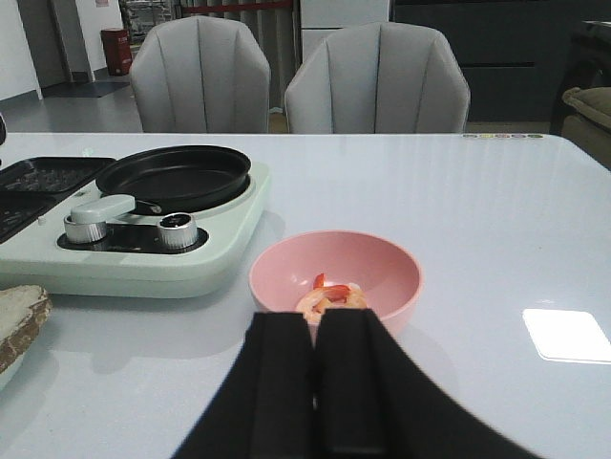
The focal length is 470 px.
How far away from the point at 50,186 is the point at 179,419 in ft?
1.154

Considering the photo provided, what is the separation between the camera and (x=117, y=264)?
380 mm

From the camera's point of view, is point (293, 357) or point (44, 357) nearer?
point (293, 357)

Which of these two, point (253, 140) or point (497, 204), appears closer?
point (497, 204)

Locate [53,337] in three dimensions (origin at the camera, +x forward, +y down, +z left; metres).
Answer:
(0.390, 0.097, 0.205)

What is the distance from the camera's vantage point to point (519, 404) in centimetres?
31.5

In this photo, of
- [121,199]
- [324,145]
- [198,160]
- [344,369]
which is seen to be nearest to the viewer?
[344,369]

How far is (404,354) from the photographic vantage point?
0.092 meters

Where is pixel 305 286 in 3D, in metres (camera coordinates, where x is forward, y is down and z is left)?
(0.407, 0.059, -0.002)

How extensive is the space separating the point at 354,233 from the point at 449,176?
0.326 meters

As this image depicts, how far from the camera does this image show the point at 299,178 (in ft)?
2.269

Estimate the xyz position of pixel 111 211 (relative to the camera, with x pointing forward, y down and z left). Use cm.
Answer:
(38.4, -0.5, 15.6)

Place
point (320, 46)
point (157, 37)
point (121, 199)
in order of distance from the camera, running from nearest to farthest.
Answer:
point (121, 199) < point (320, 46) < point (157, 37)

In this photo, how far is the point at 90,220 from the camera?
37.4cm

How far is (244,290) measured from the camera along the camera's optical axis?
441 mm

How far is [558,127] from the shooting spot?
1607 mm

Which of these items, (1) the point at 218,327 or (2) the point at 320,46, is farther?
(2) the point at 320,46

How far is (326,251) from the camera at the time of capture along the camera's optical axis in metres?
0.415

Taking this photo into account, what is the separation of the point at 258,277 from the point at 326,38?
42.04 inches

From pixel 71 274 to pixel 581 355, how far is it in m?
0.405

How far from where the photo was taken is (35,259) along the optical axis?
1.280 ft

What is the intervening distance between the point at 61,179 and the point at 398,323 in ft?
1.468

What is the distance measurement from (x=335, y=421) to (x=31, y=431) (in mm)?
309
